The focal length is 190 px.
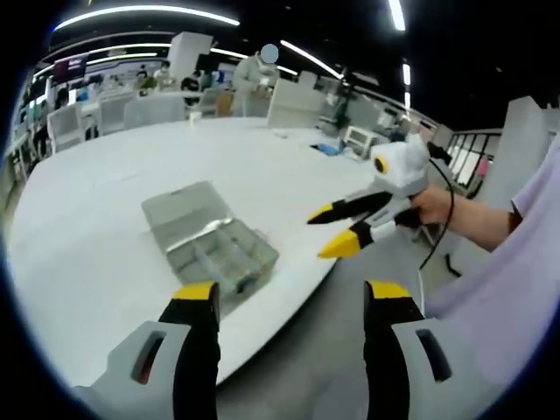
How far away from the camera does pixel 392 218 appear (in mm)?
203

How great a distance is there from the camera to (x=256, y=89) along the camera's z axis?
1.384 meters

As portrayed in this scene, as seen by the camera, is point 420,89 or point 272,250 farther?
point 420,89

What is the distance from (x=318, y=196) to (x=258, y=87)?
4.243ft

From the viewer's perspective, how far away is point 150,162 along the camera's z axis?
0.522 meters

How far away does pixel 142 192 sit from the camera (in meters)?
0.396

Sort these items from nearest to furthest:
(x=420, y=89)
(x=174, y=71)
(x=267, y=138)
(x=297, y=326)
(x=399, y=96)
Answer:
(x=297, y=326)
(x=267, y=138)
(x=174, y=71)
(x=420, y=89)
(x=399, y=96)

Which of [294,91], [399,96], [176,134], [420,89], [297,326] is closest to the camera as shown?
[297,326]

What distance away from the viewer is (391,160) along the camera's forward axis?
0.204 meters

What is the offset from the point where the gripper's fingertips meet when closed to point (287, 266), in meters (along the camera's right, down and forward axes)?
(0.002, 0.073, 0.232)

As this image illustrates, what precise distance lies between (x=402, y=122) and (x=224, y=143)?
5283mm

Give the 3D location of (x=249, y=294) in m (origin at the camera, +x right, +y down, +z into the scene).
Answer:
(-0.064, 0.153, 0.285)

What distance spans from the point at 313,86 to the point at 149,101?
477.1 cm

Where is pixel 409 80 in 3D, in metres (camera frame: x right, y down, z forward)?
(3.063, -3.102, 3.119)

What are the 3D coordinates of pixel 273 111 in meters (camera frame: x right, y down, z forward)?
(-0.096, -0.631, 1.162)

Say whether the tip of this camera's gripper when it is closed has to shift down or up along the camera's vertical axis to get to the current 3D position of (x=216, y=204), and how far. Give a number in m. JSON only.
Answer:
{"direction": "up", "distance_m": 0.050}

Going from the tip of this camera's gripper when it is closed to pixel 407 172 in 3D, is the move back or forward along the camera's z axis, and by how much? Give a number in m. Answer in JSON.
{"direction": "forward", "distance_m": 0.074}

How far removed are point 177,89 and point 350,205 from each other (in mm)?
4284

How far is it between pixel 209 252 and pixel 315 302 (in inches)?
8.65

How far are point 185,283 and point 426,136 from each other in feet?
19.816

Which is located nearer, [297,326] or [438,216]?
[438,216]

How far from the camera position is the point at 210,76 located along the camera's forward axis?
299.5 cm

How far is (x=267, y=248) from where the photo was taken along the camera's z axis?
0.323 meters

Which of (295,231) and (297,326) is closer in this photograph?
(297,326)

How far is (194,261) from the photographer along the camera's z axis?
0.988 feet

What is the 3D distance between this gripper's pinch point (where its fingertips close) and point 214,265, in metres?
0.192

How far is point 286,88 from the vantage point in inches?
44.28
